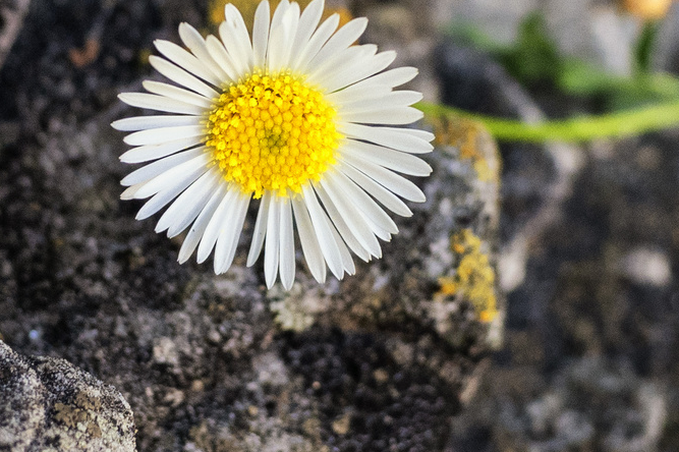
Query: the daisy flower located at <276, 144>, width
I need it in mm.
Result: About 17 millimeters.
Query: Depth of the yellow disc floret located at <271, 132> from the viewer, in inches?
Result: Depth: 3 inches.
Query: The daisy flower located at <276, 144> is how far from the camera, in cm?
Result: Somewhere near 7 centimeters.
